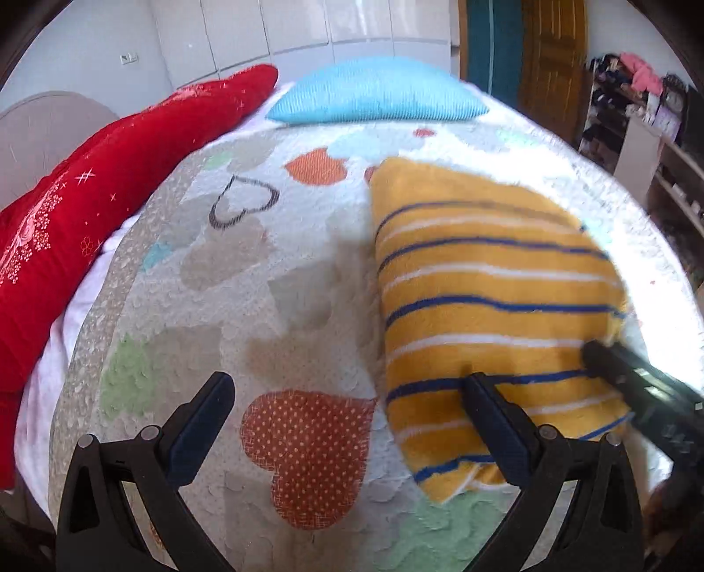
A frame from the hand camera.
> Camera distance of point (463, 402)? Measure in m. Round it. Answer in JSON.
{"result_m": 0.10}
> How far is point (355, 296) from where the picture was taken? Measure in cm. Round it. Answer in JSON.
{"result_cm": 21}
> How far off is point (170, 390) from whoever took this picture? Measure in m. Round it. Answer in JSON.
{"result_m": 0.18}
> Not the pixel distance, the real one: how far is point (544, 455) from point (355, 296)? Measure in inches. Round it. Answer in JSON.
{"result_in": 7}
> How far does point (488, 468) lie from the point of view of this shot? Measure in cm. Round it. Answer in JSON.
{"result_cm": 9}
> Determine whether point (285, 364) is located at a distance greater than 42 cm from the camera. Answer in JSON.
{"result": false}
